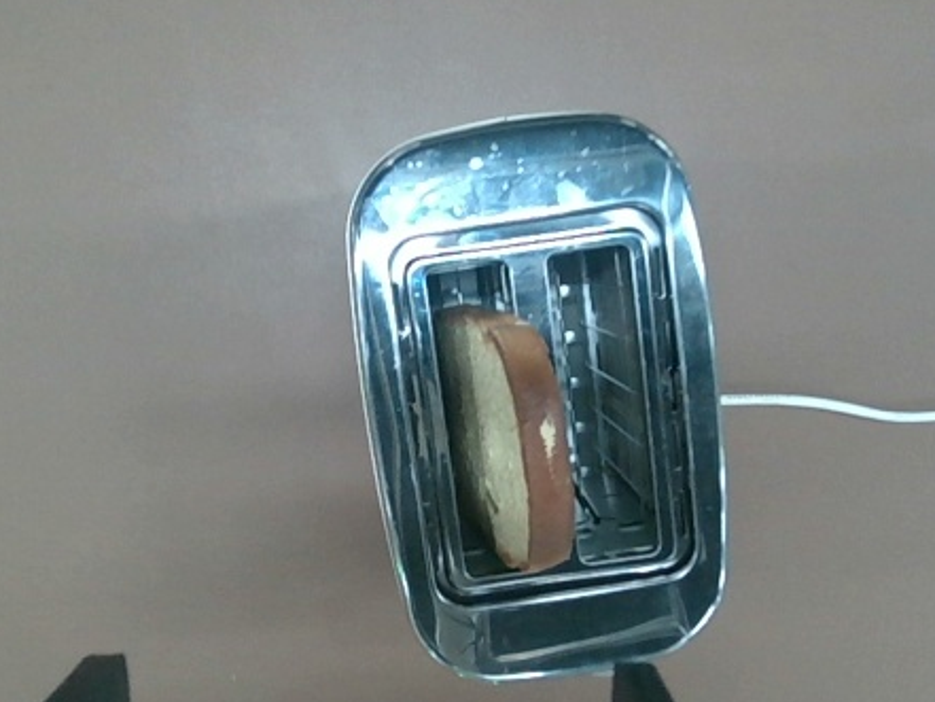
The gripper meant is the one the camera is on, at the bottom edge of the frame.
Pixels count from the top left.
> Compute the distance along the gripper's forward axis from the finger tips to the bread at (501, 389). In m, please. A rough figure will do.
Around 0.16m to go.
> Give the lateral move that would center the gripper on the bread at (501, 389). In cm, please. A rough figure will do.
Something like 4cm right.
